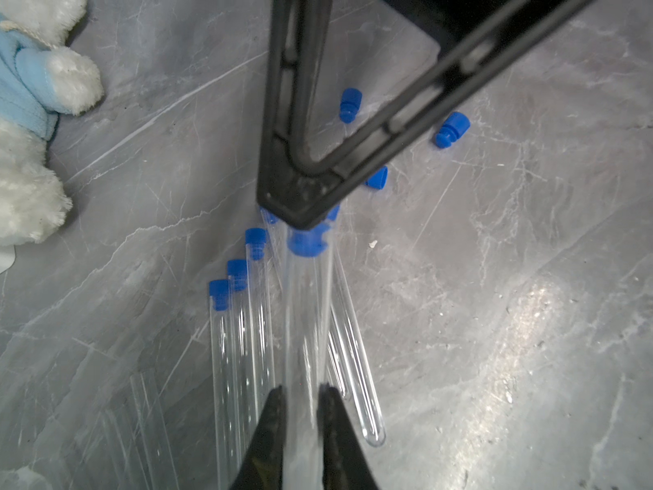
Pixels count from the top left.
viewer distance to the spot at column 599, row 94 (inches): 8
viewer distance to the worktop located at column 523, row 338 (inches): 7
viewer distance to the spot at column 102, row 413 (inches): 8
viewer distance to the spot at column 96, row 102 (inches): 11
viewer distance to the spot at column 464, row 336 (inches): 7
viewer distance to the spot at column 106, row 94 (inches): 11
